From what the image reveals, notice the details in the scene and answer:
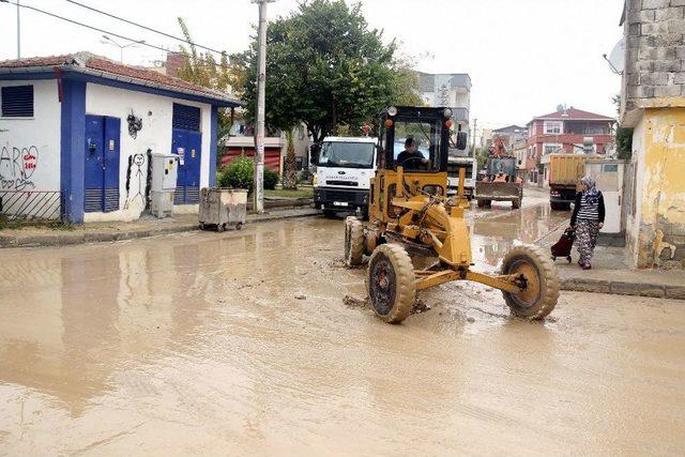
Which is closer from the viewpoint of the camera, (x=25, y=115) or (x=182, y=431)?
(x=182, y=431)

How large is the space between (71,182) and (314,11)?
48.9 feet

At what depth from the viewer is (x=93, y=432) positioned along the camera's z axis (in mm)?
4113

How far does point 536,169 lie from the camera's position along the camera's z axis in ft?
247

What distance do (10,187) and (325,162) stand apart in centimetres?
919

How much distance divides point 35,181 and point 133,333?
10.6 meters

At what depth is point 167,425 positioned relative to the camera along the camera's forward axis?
4246mm

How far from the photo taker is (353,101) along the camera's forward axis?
2625 cm

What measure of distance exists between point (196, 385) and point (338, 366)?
1239 mm

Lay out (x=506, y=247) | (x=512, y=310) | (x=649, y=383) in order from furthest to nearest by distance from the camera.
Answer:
(x=506, y=247), (x=512, y=310), (x=649, y=383)

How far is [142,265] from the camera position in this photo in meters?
10.7

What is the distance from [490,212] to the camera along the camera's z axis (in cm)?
2784

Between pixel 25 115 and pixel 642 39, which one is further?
pixel 25 115

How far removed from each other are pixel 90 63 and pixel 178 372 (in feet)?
40.0

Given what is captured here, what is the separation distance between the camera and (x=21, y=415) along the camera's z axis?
4.35m

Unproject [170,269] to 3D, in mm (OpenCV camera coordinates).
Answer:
(-2750, 651, 10445)

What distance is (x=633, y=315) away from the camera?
8.17 meters

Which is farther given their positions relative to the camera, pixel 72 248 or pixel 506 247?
pixel 506 247

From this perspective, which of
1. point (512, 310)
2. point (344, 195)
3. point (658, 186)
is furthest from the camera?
point (344, 195)

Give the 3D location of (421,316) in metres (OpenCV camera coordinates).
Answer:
(0.92, 1.02, 7.62)

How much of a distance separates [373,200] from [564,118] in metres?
66.5

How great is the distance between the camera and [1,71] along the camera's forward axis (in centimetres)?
1502

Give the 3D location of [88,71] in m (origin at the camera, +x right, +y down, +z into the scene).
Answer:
(-5.66, -3.50, 14.53)
